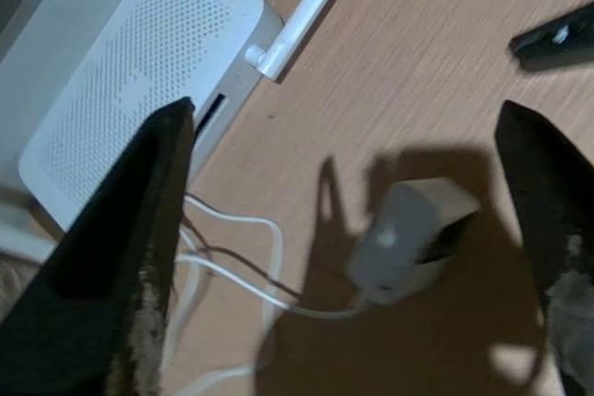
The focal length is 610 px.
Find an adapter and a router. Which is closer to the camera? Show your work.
Adapter: pixel (410, 239), depth ≈ 30.5 cm
Router: pixel (145, 80), depth ≈ 43.7 cm
Comparison: 30.5 < 43.7
Closer: adapter
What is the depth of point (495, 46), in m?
0.360
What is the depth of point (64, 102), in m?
0.472
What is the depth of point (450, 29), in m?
0.378
